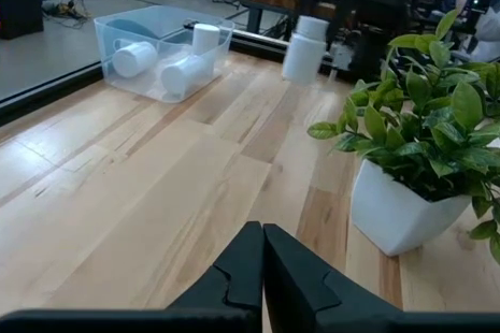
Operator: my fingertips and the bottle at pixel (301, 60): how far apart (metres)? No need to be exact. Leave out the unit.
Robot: 0.36
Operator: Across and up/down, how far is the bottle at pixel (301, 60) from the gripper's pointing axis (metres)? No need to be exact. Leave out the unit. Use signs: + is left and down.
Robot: (-0.07, -0.05)
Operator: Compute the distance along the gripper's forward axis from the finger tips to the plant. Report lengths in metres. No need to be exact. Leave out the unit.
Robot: 0.13
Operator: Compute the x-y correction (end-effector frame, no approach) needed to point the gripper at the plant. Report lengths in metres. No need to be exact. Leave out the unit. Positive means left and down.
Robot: (-0.12, +0.00)
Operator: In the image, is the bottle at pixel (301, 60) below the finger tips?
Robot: no
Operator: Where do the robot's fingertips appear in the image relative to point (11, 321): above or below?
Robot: above
